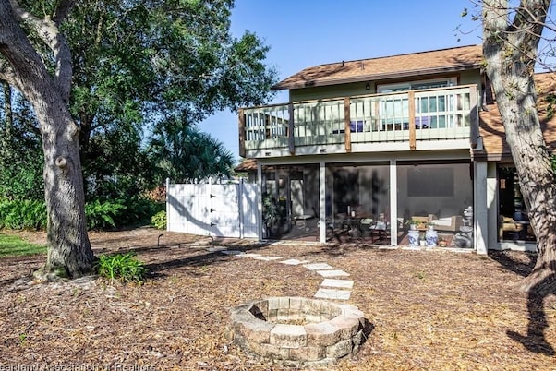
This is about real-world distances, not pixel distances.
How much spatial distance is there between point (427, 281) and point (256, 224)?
6.35 metres

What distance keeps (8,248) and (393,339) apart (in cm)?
1059

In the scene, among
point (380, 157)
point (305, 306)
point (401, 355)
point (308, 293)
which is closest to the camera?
point (401, 355)

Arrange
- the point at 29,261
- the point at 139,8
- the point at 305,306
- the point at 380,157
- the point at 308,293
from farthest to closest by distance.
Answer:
the point at 139,8 → the point at 380,157 → the point at 29,261 → the point at 308,293 → the point at 305,306

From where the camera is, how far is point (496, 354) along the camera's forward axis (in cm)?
388

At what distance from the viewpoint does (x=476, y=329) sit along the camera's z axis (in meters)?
4.54

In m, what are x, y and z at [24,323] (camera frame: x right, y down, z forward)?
(-3.03, 1.65, 4.71)

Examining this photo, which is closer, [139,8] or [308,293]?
[308,293]

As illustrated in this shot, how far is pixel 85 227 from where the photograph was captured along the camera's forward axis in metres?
6.83

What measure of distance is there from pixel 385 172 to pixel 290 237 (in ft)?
19.5

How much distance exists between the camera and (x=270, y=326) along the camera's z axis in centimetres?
397

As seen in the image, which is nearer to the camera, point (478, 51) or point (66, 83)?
point (66, 83)

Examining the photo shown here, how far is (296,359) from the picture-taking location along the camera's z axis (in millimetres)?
3727

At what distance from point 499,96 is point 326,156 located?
517 cm

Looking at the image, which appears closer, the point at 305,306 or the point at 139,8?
the point at 305,306

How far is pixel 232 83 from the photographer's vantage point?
15.7 metres

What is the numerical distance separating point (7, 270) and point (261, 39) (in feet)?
38.5

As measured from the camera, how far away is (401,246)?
1031cm

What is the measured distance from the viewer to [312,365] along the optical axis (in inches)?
145

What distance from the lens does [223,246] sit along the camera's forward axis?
35.5 feet

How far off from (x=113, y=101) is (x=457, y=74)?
33.7 ft

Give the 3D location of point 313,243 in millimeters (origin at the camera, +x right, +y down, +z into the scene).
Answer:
(1027, 1660, 11208)

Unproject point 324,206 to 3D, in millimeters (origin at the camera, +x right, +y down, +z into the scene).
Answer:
(1328, 589, 11044)
